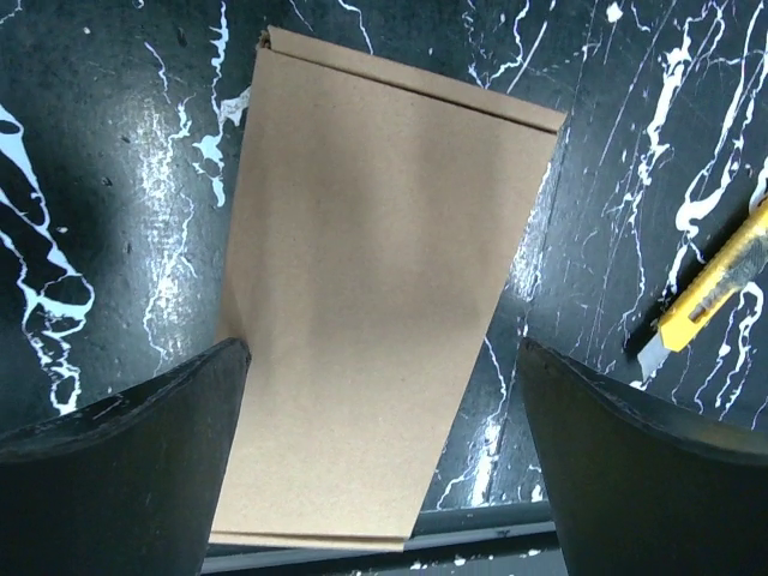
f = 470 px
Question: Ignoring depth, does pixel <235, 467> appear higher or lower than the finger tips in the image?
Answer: lower

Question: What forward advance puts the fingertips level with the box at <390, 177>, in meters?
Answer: approximately 0.03 meters

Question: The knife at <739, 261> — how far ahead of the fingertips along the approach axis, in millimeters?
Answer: approximately 76 millimeters

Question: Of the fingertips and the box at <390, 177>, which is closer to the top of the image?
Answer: the box at <390, 177>

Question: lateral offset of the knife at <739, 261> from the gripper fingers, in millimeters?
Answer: right 173 millimeters

